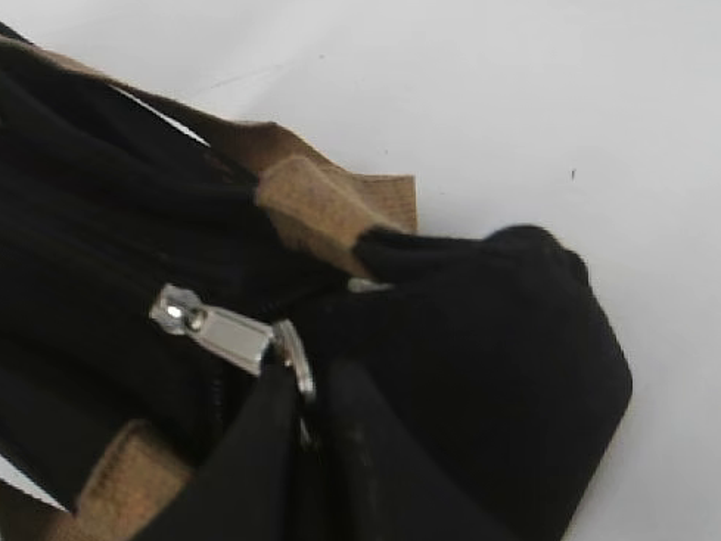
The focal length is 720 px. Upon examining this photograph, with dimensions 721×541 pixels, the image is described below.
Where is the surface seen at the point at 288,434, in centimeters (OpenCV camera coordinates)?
(-0.9, 2.1, 9.3)

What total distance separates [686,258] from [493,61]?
12.5cm

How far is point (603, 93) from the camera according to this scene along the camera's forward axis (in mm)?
326

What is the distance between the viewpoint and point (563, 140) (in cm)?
32.4

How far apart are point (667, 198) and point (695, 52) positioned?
6.8 centimetres

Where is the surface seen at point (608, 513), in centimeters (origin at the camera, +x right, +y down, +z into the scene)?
(9.1, 9.0, 27.5)

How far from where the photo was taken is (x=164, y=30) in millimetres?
399

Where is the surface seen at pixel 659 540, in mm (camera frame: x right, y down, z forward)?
(107, 97, 267)

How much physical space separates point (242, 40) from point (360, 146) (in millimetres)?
97

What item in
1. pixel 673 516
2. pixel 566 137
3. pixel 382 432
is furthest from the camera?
pixel 566 137

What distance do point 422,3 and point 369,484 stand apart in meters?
0.32

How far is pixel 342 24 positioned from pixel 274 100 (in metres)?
0.05

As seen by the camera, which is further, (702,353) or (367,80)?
(367,80)

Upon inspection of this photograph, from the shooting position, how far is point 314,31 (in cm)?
37.5

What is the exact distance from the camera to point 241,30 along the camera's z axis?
1.269ft

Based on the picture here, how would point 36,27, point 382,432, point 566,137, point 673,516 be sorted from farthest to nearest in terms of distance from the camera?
point 36,27 → point 566,137 → point 673,516 → point 382,432

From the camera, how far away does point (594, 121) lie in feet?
1.06

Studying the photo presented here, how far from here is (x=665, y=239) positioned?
0.30 m

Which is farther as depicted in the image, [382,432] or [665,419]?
[665,419]

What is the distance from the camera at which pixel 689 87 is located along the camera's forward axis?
0.32 m

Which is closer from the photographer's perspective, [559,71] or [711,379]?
[711,379]

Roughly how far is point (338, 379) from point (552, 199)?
22.9cm

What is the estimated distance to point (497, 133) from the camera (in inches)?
13.11
